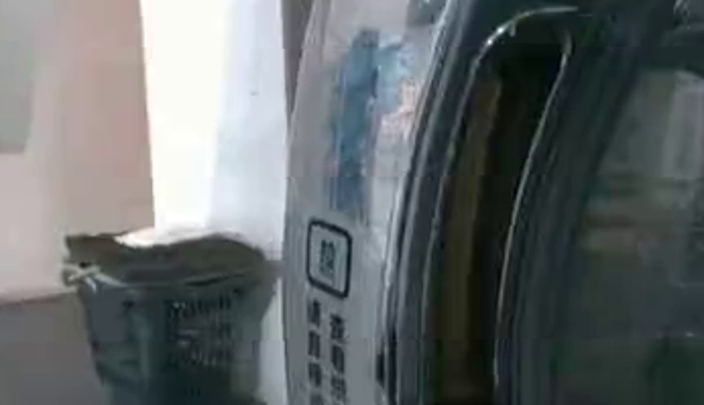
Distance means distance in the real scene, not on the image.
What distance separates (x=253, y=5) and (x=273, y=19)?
0.292ft

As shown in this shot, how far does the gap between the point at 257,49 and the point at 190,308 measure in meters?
0.65

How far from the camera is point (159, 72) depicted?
2.00 metres

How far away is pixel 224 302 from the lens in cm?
150.8

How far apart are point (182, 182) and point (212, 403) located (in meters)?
0.70

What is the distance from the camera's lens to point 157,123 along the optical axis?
2.03 m

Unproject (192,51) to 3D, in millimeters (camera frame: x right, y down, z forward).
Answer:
(-444, -413, 1865)

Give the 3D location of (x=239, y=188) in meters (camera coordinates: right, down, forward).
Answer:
(-0.294, -0.036, 1.728)

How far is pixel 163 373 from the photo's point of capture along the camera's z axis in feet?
4.52

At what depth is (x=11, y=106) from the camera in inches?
50.39

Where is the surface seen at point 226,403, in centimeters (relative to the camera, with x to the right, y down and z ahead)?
(-29.3, 47.1, 152.3)

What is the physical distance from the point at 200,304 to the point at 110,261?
21.8 centimetres

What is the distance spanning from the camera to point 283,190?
5.263ft

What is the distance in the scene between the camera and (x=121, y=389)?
1433 millimetres

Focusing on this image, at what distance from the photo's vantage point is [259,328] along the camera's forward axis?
160.9 centimetres

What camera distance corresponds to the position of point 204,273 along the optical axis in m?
1.46
